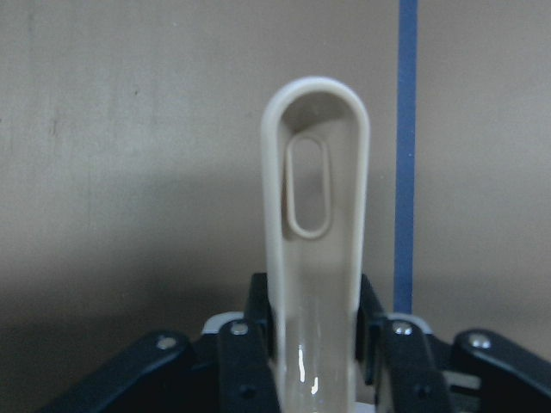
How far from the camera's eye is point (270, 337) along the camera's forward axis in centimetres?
12.9

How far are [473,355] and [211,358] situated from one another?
0.224 feet

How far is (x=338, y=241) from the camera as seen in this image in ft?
0.487

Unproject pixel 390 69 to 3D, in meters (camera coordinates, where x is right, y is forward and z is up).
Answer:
(0.060, 0.213, 0.073)

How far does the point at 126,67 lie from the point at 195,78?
1.43 inches

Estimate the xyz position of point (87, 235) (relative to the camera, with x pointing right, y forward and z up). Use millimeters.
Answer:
(-97, 201, -15)

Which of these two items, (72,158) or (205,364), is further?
(72,158)

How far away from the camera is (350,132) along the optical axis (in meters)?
0.138

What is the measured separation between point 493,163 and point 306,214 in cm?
10.5

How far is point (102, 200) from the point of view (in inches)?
7.97

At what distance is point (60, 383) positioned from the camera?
196 mm

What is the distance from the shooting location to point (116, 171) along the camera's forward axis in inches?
8.02

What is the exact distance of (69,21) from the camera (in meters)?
0.206

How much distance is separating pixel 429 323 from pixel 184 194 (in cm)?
14.4

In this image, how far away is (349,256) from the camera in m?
0.146

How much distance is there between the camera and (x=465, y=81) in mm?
215

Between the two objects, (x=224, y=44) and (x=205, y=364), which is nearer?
(x=205, y=364)

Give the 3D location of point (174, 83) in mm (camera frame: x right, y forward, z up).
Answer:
(-55, 207, 63)

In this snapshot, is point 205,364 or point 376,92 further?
point 376,92

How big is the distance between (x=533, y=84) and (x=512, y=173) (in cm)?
5.1

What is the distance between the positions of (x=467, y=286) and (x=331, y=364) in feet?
0.328
